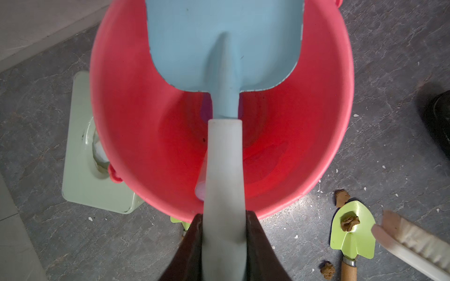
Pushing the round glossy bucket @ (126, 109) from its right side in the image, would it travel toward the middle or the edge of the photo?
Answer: The edge
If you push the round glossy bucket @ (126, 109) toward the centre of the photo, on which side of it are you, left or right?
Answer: Left
